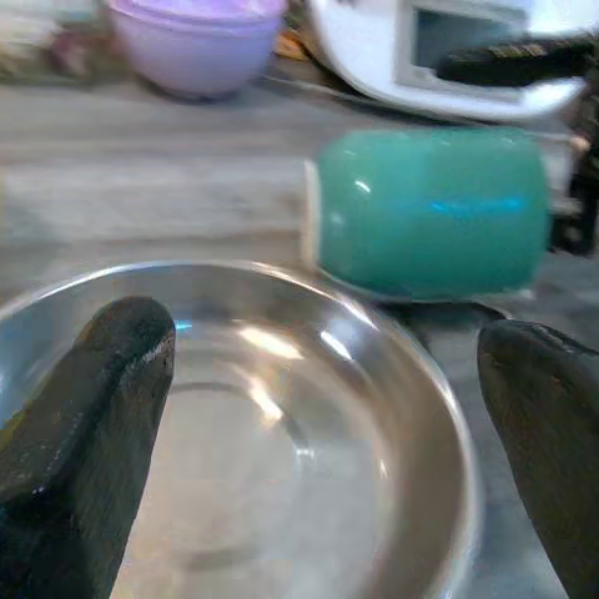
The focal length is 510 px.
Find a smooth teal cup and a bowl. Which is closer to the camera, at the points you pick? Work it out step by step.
Smooth teal cup: pixel (429, 215), depth ≈ 20.4 cm
Bowl: pixel (199, 61), depth ≈ 38.1 cm
Compare the depths: 20.4 < 38.1
Closer: smooth teal cup
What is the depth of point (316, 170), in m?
0.222
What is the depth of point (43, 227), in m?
0.262
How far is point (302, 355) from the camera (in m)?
0.210
